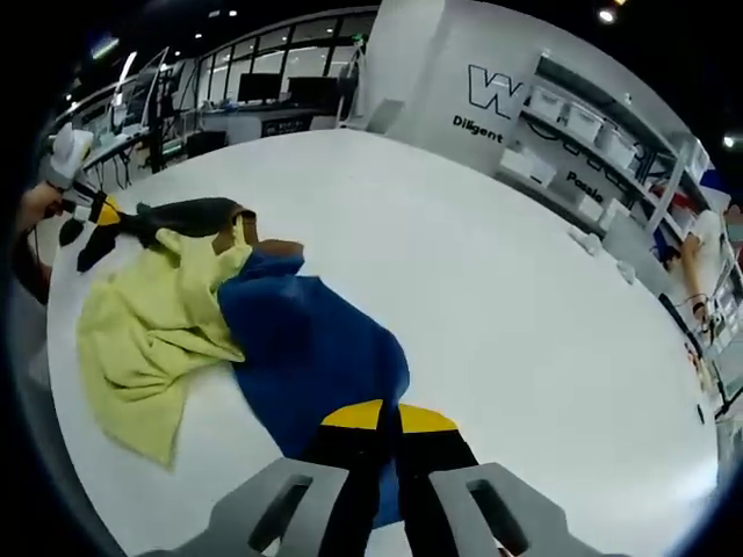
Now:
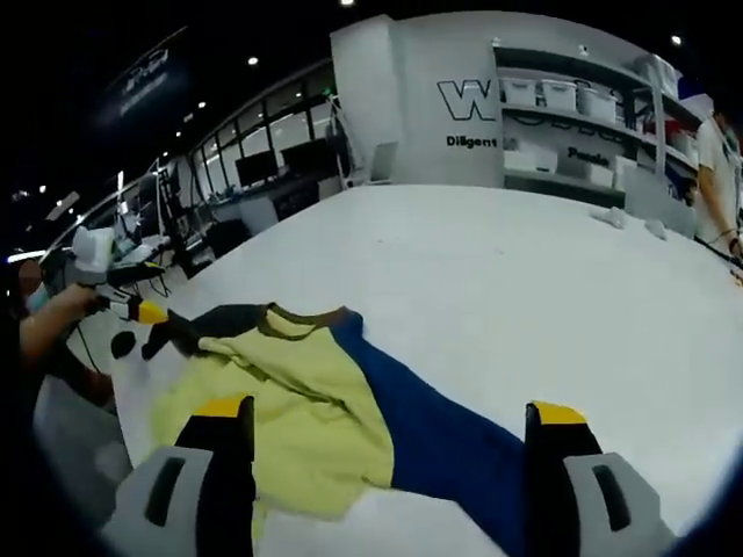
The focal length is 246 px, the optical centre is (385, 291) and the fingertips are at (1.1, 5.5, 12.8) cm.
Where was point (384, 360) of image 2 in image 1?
[329, 296]
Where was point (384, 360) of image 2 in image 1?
[329, 296]
